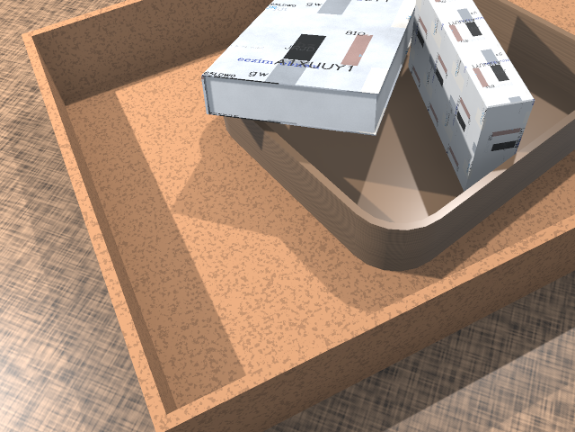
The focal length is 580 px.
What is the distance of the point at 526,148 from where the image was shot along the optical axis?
0.428m

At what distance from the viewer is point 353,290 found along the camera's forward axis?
16.83 inches

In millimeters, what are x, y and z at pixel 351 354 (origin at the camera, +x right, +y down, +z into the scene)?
(38, 82, 345)

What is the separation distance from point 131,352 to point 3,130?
340mm

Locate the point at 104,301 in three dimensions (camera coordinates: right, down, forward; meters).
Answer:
(-0.139, 0.065, 0.440)

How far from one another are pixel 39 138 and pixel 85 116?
4.8 centimetres

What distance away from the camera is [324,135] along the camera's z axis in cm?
52.1

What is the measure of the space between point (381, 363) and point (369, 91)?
0.186 meters

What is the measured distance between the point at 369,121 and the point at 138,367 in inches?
9.09

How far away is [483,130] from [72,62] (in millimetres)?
389

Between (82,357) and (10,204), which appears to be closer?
(82,357)

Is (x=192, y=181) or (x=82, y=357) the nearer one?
(x=82, y=357)

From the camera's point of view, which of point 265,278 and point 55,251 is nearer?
point 265,278

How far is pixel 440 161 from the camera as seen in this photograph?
49.3 cm

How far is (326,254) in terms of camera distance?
44.8 cm

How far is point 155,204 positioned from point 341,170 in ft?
0.527

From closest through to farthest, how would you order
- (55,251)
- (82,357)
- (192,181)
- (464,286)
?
(464,286), (82,357), (55,251), (192,181)

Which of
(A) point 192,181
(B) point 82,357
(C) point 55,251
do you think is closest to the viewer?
(B) point 82,357

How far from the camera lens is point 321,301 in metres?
0.424

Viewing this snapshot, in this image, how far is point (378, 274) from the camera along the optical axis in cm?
43.4

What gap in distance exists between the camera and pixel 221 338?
41.2 cm

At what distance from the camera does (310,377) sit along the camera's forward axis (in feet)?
1.123

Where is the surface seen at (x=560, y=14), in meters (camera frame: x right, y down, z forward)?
(0.286, -0.210, 0.606)
